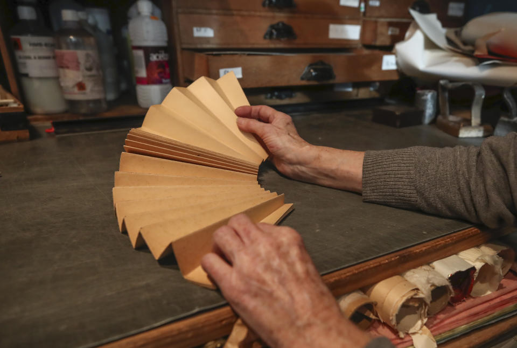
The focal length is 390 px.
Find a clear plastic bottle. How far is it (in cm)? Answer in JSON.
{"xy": [37, 63], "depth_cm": 88.8}
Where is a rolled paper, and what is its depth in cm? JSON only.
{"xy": [399, 304], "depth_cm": 50.0}
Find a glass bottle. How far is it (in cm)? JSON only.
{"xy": [79, 67], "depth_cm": 87.3}
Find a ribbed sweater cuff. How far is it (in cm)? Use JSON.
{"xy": [390, 177], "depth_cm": 60.7}
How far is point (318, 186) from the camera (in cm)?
68.1
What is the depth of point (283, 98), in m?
1.08
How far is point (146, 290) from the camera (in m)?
0.45
